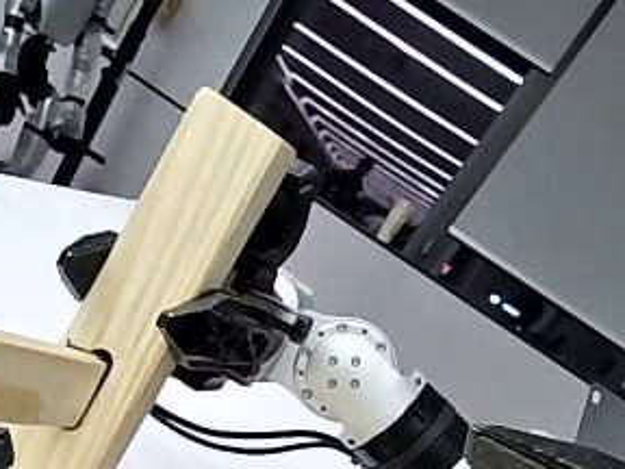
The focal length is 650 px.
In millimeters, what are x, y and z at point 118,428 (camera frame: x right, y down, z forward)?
(-73, 72, 234)

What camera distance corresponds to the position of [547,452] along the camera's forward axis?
0.079 metres

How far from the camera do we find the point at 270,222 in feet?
0.947

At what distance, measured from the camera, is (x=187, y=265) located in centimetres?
24.8

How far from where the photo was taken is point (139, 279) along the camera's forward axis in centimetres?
25.1

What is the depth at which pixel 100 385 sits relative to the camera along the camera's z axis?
0.239 metres

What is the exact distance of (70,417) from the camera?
0.228 metres

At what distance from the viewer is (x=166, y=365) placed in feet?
0.802

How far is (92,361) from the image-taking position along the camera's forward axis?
23.3cm

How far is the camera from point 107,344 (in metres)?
0.245
